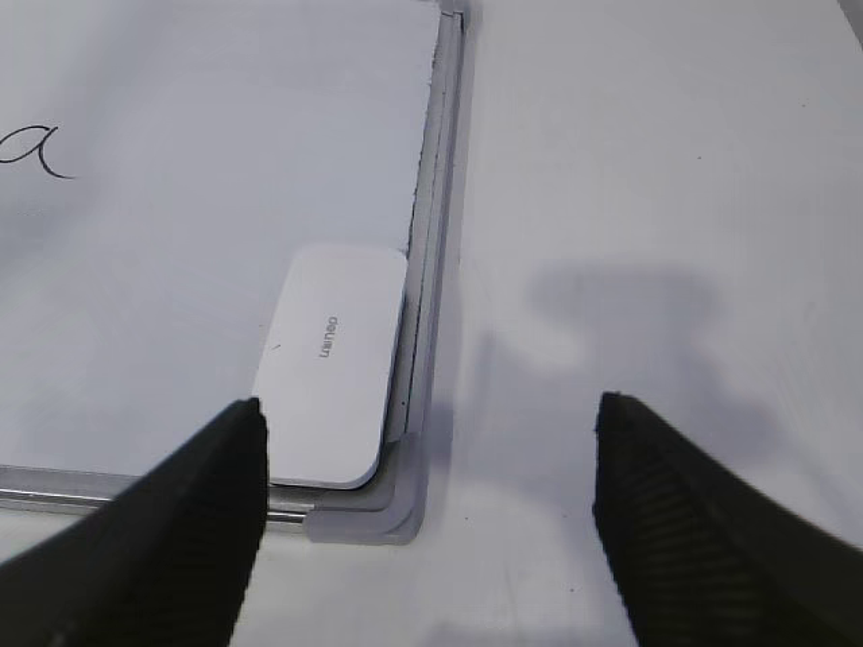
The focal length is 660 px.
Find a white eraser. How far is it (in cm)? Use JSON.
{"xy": [321, 383], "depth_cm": 29.7}
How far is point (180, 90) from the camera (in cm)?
47.9
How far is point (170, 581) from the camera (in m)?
0.080
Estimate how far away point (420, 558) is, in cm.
29.1
